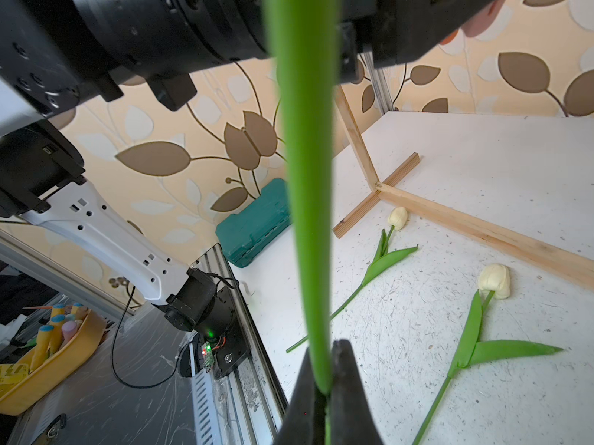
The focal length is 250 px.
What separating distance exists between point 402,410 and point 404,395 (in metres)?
0.015

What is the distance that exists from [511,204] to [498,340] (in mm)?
223

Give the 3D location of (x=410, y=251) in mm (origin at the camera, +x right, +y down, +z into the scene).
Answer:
(197, 47, 409)

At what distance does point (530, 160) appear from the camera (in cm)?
40.7

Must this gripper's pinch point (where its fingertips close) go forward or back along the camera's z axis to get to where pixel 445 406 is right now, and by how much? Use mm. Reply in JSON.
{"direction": "forward", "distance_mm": 172}

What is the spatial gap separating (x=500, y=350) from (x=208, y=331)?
0.465 m

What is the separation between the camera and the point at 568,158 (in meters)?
0.370

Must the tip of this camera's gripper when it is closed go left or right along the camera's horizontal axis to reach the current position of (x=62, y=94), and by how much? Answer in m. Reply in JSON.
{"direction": "left", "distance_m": 0.140}

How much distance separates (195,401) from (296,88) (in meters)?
0.550

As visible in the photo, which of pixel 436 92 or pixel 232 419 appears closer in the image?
pixel 232 419

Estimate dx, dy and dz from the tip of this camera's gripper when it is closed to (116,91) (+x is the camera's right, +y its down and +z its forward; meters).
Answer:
(-0.104, -0.113, 0.044)

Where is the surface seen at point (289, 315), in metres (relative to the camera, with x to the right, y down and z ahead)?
(-0.010, 0.162, 0.474)

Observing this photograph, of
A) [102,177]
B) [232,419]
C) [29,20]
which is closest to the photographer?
[29,20]

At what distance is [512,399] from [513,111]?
555 mm

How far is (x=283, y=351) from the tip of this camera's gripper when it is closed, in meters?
0.371

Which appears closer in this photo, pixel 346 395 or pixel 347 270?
pixel 346 395

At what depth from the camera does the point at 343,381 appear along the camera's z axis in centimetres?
7.5

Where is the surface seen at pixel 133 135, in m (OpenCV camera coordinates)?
(-0.375, -0.191, 0.623)

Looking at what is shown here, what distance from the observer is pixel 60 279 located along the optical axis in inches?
26.44

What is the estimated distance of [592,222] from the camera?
29.5 centimetres

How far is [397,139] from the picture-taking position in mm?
684

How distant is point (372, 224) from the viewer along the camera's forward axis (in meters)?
0.511

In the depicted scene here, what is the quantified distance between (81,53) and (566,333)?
0.455 meters

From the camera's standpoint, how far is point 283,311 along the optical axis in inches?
19.29

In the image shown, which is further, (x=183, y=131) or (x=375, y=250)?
(x=183, y=131)

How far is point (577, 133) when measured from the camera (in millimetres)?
391

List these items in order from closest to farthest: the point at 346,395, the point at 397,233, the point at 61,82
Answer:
the point at 346,395
the point at 61,82
the point at 397,233
